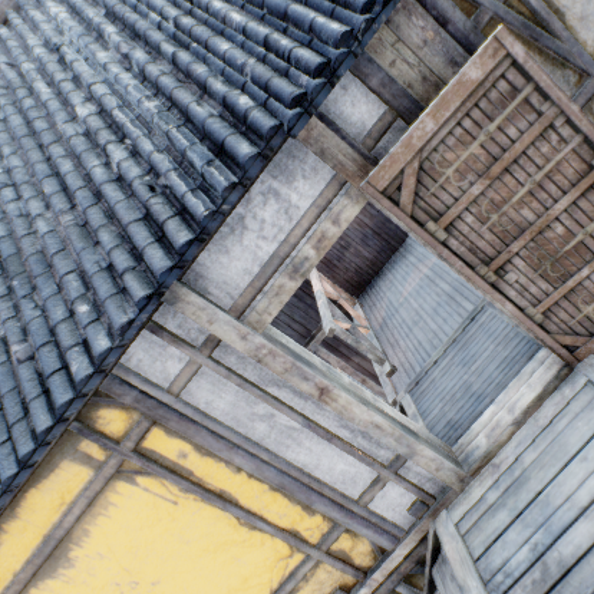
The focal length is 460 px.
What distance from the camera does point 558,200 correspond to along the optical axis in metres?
2.75

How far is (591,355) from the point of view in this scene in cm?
327

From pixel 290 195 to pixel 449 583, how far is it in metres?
3.15

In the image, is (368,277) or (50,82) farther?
(368,277)

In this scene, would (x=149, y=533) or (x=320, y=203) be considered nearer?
(x=320, y=203)

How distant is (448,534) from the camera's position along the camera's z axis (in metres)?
3.53

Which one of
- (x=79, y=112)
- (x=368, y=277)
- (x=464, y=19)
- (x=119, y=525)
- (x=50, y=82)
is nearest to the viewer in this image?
(x=464, y=19)

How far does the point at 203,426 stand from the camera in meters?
3.50

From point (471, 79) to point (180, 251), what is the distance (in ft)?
6.21

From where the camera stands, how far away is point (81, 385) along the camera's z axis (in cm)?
267

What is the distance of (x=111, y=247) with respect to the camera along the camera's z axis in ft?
9.18

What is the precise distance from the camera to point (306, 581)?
4.03 m

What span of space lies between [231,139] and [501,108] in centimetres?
157

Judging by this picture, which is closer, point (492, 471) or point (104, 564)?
point (492, 471)

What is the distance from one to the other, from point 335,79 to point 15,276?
2553 mm

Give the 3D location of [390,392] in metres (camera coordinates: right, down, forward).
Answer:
(1.20, 1.18, 5.69)

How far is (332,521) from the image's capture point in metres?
3.85

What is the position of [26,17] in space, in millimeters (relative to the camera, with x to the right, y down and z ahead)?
(-2706, -2843, 4895)

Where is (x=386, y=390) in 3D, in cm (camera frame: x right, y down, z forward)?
(117, 119, 581)

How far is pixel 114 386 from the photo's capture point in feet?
11.0

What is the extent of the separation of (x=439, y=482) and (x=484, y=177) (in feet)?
8.28

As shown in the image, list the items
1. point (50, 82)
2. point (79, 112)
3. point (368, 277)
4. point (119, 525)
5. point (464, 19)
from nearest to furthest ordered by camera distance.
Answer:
point (464, 19) → point (79, 112) → point (119, 525) → point (50, 82) → point (368, 277)

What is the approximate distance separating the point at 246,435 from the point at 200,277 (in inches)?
49.6
